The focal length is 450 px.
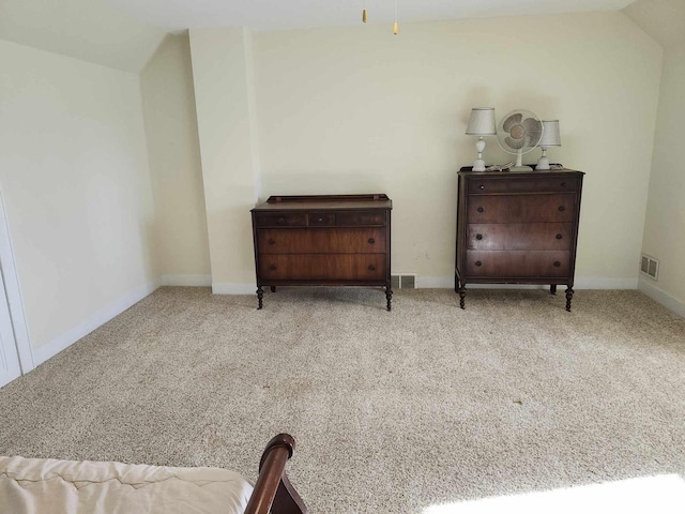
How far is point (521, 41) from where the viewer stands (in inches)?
138

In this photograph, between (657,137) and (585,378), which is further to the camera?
(657,137)

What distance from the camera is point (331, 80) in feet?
12.1

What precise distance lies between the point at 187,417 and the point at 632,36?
4.01m

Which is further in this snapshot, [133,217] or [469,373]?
[133,217]

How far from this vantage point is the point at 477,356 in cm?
274

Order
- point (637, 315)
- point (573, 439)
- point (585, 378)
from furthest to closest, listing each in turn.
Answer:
point (637, 315), point (585, 378), point (573, 439)

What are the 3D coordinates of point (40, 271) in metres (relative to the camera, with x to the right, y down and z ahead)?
(-1.88, 0.09, 2.79)

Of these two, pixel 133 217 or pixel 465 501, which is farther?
pixel 133 217

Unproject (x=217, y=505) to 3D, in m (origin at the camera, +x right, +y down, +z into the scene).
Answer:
(-0.27, 0.55, 0.98)

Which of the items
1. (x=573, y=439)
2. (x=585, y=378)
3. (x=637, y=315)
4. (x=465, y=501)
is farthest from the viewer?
(x=637, y=315)

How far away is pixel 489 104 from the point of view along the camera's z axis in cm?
364

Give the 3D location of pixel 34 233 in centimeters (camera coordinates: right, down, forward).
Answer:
(-188, -14, 274)

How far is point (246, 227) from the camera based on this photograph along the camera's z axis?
3.89m

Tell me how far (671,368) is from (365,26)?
10.4ft

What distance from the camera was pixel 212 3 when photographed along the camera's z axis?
2.96 meters

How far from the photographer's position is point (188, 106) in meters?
3.87

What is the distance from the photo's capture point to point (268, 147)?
12.7 ft

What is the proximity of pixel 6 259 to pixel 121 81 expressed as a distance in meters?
1.83

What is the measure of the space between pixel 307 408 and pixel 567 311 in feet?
7.39

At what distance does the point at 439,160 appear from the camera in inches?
149

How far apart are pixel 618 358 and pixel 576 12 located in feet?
8.40

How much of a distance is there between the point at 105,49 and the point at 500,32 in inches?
117
